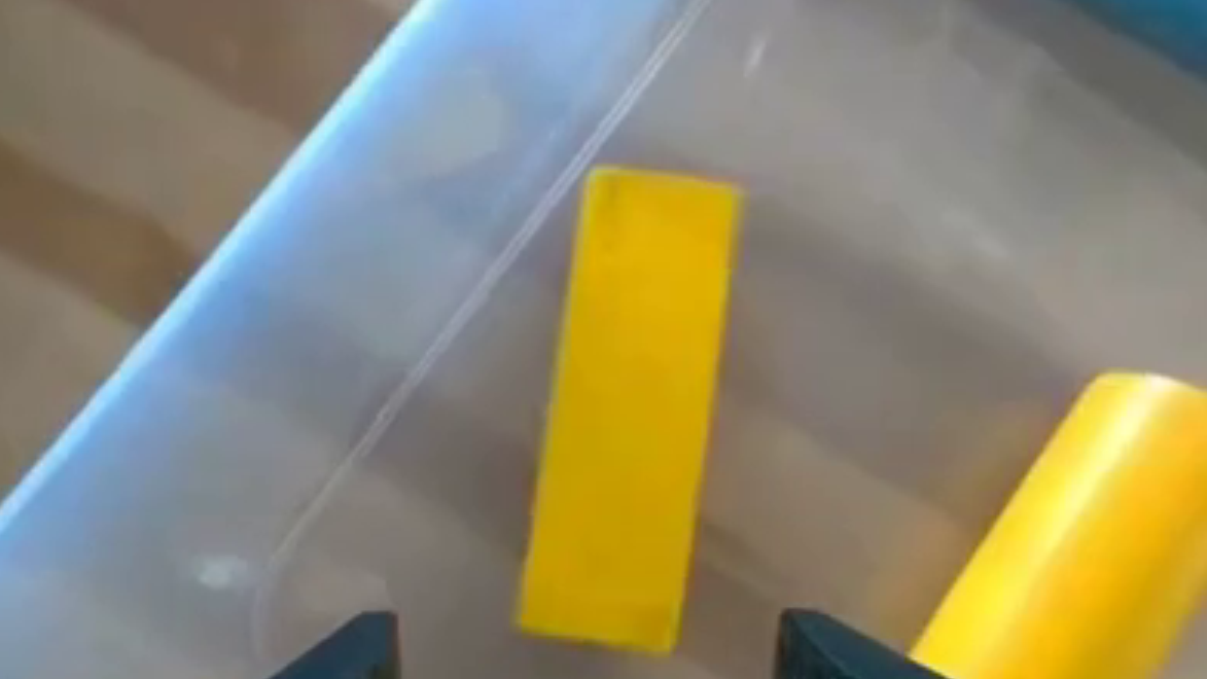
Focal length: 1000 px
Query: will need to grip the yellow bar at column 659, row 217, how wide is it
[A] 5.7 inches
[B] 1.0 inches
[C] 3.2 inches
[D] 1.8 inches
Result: [B] 1.0 inches
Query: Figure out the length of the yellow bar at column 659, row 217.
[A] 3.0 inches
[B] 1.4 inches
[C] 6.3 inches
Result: [A] 3.0 inches
